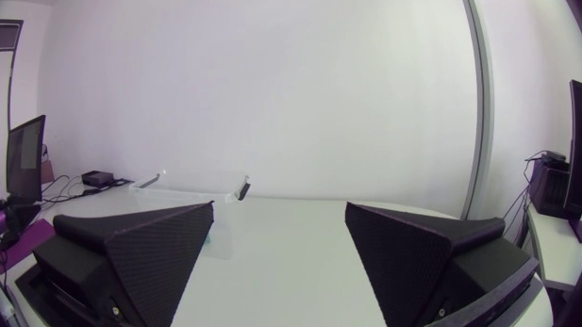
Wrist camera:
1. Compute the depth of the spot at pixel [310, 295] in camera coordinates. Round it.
36 centimeters
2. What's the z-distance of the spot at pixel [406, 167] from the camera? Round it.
77 centimeters
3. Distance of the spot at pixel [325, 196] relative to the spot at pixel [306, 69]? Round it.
49 centimeters
